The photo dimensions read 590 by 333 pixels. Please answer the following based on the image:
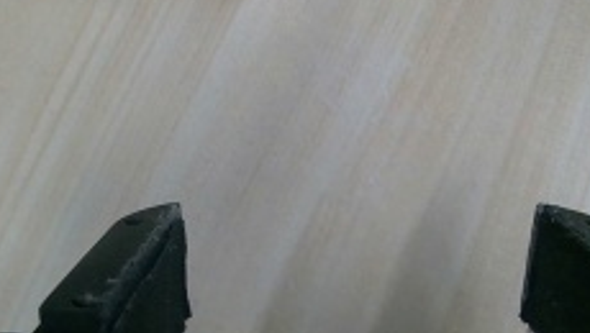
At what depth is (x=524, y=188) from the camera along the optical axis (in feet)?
0.457

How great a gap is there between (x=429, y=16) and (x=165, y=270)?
10.6 cm

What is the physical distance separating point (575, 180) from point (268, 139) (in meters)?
0.079

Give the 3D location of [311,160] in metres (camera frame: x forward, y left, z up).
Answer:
(0.146, -0.004, 0.001)

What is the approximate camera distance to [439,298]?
133mm

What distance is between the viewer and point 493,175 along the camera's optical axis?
141 millimetres

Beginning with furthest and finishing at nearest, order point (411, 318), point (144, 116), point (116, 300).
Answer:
point (144, 116) > point (411, 318) > point (116, 300)

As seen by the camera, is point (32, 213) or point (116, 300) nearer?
point (116, 300)

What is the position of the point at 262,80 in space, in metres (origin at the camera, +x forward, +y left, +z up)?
(0.153, 0.009, 0.023)

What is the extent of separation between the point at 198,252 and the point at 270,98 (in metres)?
0.045

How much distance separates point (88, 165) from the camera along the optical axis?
5.91 inches

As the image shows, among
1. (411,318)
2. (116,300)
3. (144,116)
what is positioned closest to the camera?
(116,300)

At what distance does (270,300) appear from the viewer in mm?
136

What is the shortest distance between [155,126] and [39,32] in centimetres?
4.6

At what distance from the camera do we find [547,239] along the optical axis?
0.092 m

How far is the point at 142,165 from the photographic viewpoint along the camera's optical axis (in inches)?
5.86

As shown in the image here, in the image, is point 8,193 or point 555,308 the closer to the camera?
point 555,308

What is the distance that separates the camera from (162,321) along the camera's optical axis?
85 millimetres

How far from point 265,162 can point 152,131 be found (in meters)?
0.032

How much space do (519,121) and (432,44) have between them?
3.1 cm

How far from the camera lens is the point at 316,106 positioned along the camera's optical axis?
0.150 m

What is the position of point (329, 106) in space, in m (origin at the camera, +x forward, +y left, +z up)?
(0.150, -0.009, 0.016)

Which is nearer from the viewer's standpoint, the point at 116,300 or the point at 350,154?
the point at 116,300
